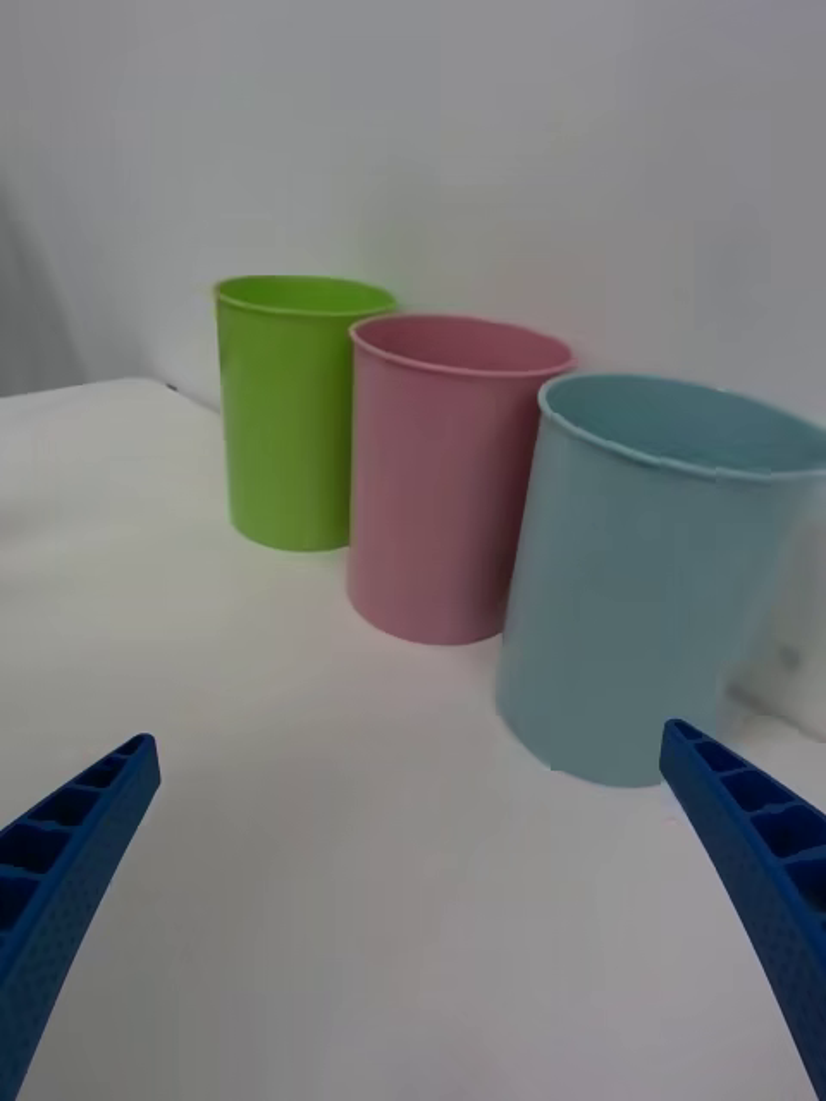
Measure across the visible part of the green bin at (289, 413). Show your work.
Real span ~ 26.8 cm
Edge pixels: (305, 276), (305, 551)
Span in pixels = 551 - 276 = 275 px
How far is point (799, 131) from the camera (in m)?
0.384
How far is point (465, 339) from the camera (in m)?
0.561
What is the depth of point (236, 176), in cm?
74.1
